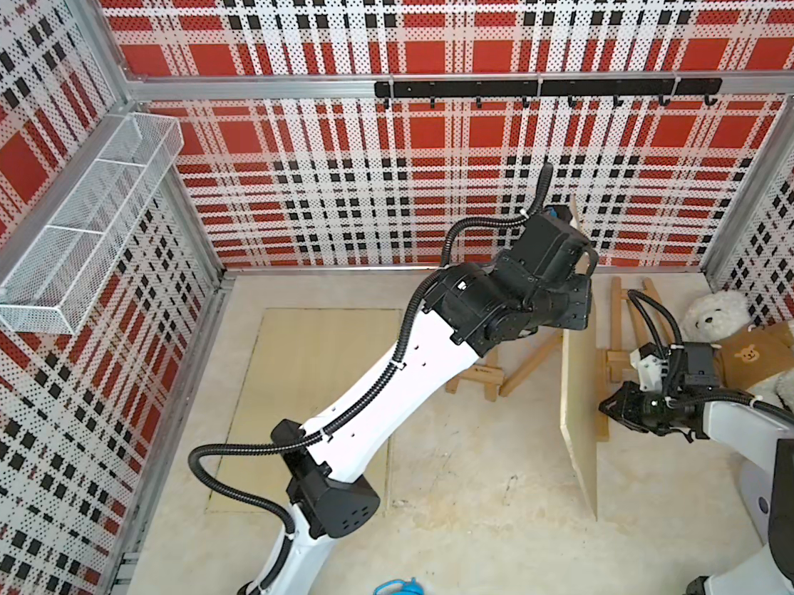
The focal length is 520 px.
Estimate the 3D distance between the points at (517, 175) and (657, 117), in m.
0.285
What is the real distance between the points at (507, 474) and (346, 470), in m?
0.495
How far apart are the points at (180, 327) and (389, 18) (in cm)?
75.7
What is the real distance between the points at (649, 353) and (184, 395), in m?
0.887
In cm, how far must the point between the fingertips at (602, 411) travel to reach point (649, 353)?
13.9
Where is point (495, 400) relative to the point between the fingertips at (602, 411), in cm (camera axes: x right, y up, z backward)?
-18.6, 0.9, -6.7
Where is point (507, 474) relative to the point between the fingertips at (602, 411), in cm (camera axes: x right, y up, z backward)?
-17.5, -10.7, 2.3
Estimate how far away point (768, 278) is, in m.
1.071
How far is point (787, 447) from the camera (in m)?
0.486
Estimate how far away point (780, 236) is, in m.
1.026
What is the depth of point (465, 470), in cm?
92.7
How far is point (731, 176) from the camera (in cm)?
108.6
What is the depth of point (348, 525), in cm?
52.8
